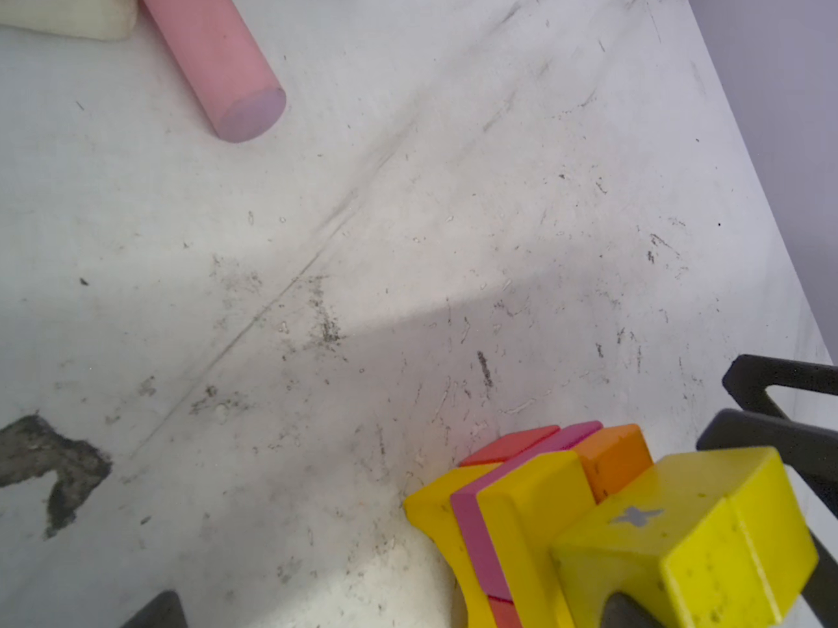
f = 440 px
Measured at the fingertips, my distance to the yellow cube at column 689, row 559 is 6.2 centimetres.
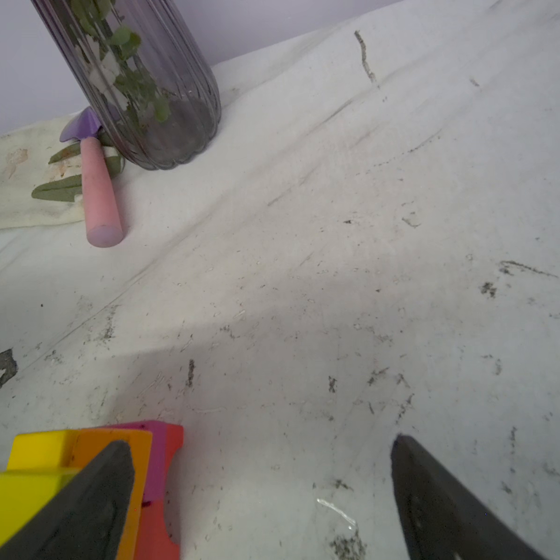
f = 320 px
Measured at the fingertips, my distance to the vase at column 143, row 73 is 22.8 centimetres.
